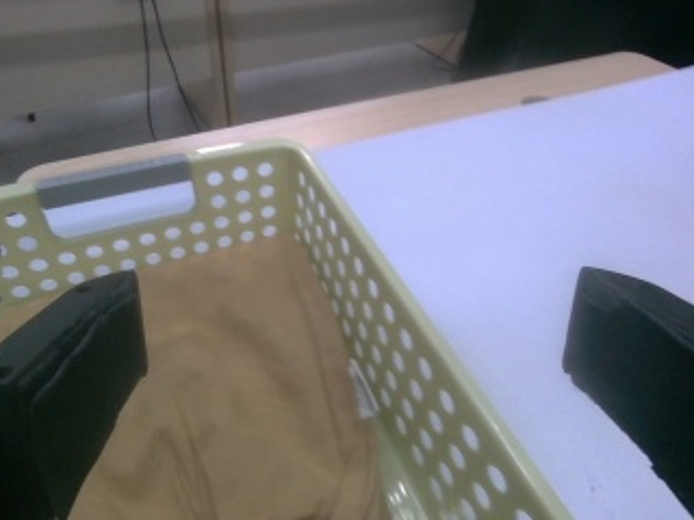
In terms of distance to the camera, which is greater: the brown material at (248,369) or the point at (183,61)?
The point at (183,61) is further away.
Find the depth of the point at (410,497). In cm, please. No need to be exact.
About 22 cm.
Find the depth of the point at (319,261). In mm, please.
Looks like 272 mm.
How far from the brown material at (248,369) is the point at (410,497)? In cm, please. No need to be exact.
It's about 10 cm.
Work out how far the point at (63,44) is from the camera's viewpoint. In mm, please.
It's about 1136 mm away.
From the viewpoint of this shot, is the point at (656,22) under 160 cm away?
yes
